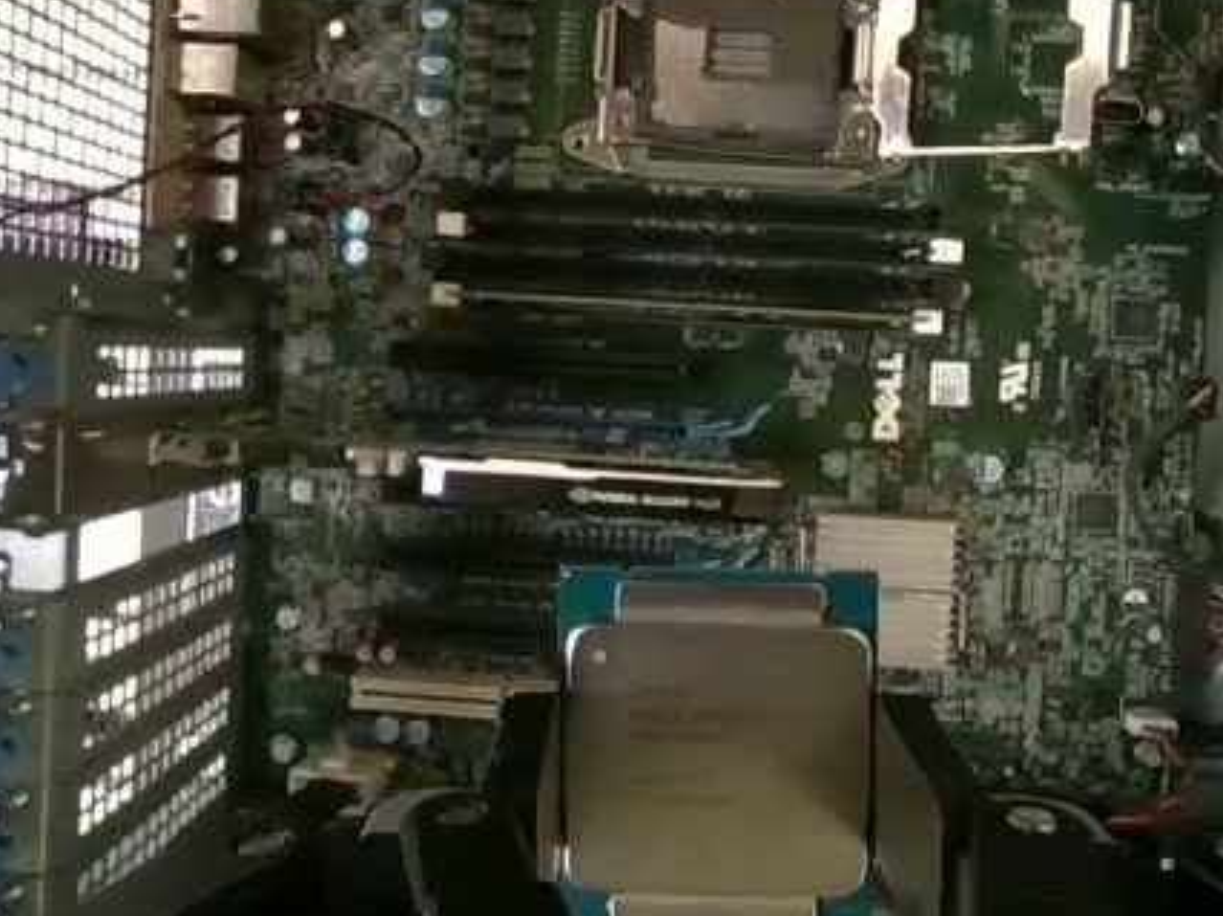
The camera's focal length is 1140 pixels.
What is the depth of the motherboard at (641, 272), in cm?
34.3
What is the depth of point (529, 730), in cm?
14.6
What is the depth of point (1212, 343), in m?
0.351
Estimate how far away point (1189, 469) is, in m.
0.340
